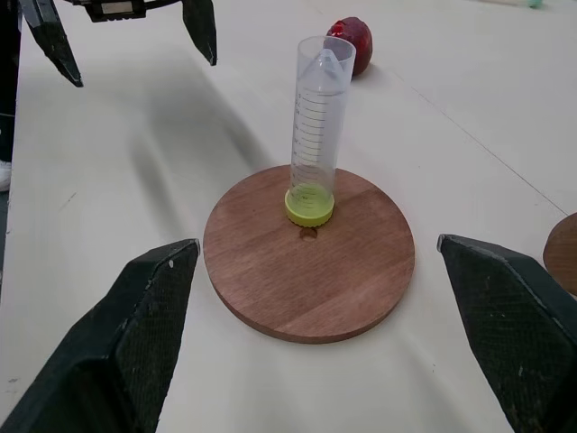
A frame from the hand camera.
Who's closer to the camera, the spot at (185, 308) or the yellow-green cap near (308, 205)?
spot at (185, 308)
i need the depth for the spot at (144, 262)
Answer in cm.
7.6
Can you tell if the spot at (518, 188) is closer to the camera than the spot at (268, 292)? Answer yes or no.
No
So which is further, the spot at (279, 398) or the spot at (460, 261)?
spot at (279, 398)
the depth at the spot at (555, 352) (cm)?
5.9
